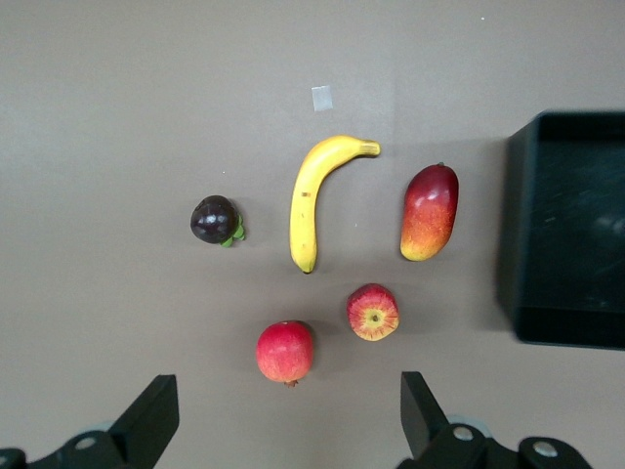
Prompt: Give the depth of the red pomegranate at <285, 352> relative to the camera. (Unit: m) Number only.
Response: 0.476

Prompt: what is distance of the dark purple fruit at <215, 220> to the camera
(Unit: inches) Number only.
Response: 18.4

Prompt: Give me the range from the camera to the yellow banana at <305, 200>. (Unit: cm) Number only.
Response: 46.9

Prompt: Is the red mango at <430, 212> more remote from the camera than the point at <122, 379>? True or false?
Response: False.

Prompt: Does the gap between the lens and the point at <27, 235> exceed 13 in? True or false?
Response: True.

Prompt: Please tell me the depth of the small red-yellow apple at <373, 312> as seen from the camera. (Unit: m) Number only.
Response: 0.465

